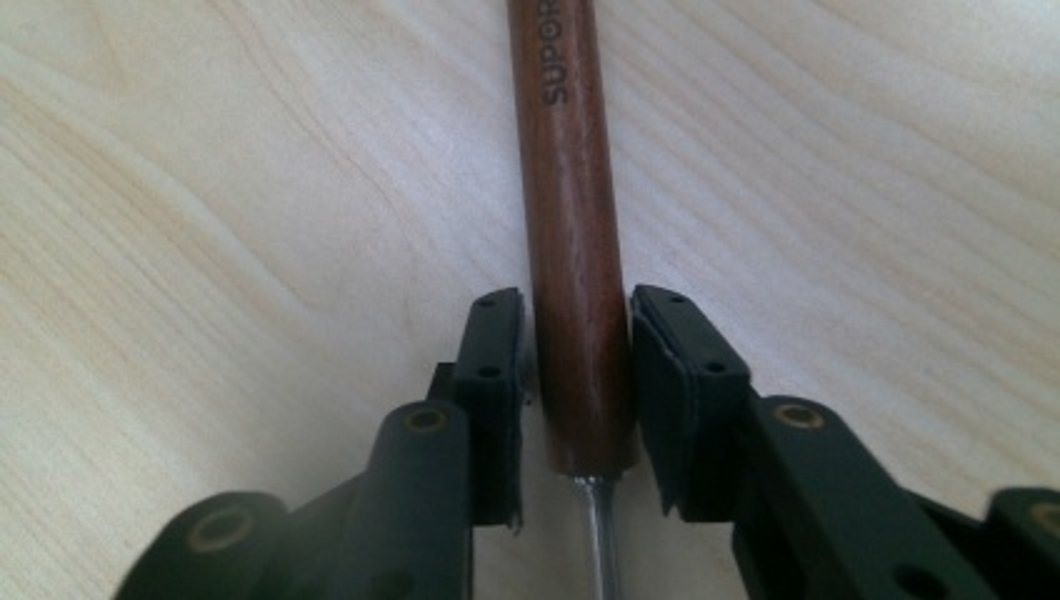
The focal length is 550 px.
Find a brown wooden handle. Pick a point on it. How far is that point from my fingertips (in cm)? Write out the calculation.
Where the fingertips would meet: pixel (572, 331), depth ≈ 11.2 cm
Brown wooden handle: pixel (568, 188), depth ≈ 8.7 cm
Ahead = object depth − fingertip depth = 8.7 − 11.2 = -2.5 cm
Right of the fingertips ≈ -0.3 cm
Down from the fingertips ≈ -2.4 cm
Distance = √(ahead² + right² + down²) = √((-2.5)² + (-0.3)² + (-2.4)²) = 3.5 cm
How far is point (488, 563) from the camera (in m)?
0.107
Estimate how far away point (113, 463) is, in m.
0.113
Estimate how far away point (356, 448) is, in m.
0.111
